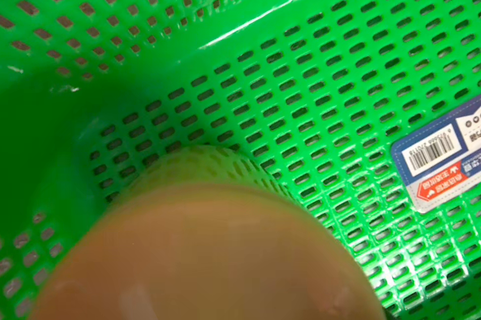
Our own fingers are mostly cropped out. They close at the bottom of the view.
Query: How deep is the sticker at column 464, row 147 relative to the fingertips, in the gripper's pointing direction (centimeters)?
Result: Approx. 7.4 centimeters.
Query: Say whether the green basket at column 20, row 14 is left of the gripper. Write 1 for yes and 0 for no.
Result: 1
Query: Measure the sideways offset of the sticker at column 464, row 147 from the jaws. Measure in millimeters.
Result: Something like 120 millimeters to the right.
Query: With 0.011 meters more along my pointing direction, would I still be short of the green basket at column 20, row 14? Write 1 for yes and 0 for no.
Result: 1
